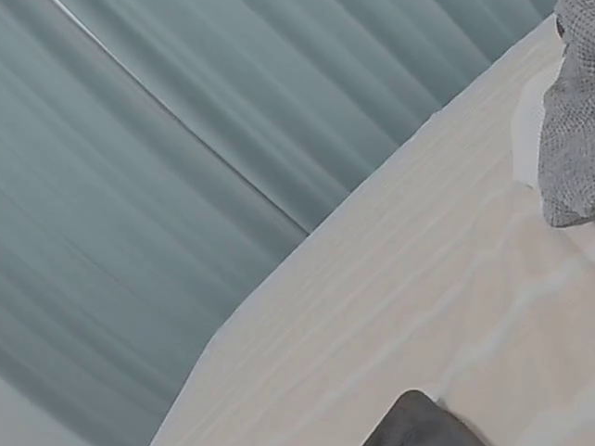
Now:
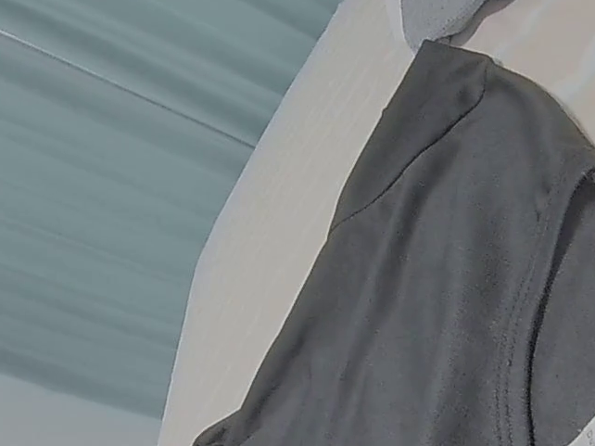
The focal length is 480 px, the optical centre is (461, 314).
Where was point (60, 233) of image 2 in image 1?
[88, 256]
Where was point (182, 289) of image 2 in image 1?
[192, 353]
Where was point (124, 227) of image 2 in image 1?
[152, 273]
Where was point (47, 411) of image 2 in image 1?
[21, 424]
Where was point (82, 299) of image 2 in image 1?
[89, 329]
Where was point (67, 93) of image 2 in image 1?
[135, 121]
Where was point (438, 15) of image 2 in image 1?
out of view
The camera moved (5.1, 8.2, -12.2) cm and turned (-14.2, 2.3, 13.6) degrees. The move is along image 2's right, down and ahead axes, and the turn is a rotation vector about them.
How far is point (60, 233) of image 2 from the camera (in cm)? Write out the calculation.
Match in image 1: (88, 256)
Lens distortion: too large to triangulate
Depth by eye: about 150.0 cm
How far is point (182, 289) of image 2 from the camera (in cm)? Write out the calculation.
Match in image 1: (192, 353)
Lens distortion: too large to triangulate
Depth by eye: about 183.6 cm
